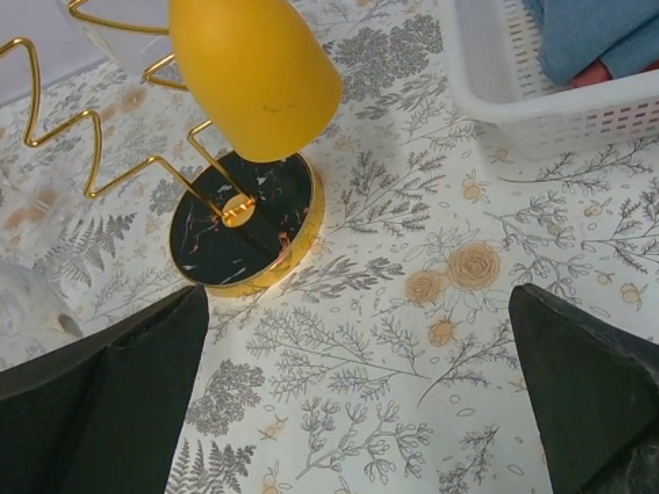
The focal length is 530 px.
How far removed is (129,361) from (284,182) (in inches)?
15.38

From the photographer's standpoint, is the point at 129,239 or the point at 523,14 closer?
the point at 523,14

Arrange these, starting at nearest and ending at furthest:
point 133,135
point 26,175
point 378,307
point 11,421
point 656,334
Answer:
point 11,421 < point 656,334 < point 378,307 < point 133,135 < point 26,175

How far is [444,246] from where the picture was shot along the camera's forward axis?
1.355ft

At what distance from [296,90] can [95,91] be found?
0.553m

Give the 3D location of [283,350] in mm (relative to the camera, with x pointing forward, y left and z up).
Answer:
(431, 36, -83)

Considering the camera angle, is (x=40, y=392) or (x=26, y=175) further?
(x=26, y=175)

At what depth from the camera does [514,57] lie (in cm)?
46.0

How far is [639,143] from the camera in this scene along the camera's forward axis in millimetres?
383

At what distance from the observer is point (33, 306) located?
273mm

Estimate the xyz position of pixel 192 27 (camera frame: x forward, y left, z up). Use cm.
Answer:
(27.2, 7.0, 11.3)

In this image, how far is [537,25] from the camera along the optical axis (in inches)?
18.21

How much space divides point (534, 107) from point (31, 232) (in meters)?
0.585

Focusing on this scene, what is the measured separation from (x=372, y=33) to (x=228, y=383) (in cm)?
38.3

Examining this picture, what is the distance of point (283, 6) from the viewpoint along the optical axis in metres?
0.281

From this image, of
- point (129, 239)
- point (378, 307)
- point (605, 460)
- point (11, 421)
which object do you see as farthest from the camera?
point (129, 239)

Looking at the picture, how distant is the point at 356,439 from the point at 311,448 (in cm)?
3.5

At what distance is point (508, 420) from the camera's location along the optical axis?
33.8 cm

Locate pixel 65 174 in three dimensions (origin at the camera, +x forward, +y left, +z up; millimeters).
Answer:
(675, 326, 91)

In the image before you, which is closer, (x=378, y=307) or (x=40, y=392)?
(x=40, y=392)

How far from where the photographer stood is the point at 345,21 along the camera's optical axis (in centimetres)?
59.0

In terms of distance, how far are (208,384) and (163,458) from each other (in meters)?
0.338

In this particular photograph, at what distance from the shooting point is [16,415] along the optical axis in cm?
7.1
